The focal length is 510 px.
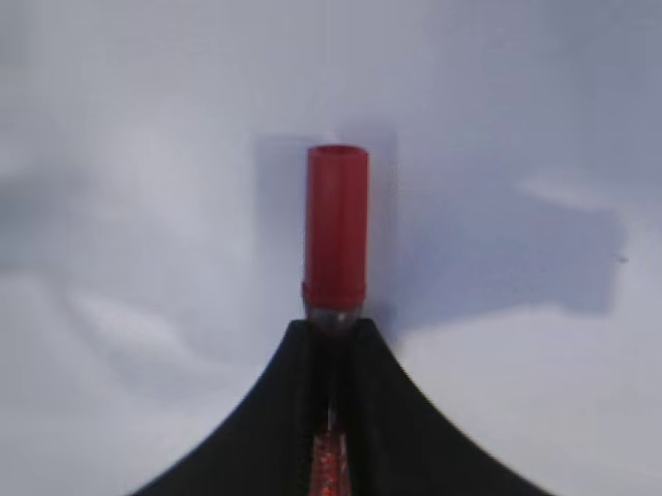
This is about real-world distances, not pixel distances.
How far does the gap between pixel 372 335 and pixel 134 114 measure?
7.1 centimetres

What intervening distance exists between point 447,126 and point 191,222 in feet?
0.208

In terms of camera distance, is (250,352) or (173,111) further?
(250,352)

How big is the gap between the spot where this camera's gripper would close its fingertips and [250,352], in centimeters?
2.5

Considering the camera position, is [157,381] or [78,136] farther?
[157,381]

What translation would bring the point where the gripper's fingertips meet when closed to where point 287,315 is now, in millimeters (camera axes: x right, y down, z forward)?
(-11, -3, 8)

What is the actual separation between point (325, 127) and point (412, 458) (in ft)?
0.226

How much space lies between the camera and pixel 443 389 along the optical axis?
131 millimetres

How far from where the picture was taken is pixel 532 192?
11.0cm

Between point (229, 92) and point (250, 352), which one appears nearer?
point (229, 92)

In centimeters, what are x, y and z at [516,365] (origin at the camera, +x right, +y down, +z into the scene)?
(4.5, 3.4, 12.6)

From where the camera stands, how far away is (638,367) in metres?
0.122

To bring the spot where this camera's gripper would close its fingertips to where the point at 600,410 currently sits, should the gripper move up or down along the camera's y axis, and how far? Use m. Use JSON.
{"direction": "down", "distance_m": 0.020}

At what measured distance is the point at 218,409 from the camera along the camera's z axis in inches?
5.60

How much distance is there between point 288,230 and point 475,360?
0.186 feet

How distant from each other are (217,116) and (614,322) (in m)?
0.102

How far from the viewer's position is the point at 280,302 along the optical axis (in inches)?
5.02

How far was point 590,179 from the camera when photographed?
10.8 centimetres

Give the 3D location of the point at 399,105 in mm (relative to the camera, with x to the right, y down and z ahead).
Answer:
(14, -26, 107)

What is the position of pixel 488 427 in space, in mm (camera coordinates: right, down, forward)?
(41, 52, 134)

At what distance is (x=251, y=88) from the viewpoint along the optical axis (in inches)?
4.29

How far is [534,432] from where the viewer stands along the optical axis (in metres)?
0.132

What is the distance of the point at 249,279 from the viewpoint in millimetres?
126

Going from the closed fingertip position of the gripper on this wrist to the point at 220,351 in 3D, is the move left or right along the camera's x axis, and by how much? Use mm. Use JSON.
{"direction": "left", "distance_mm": 29}

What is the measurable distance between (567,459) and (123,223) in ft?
0.422
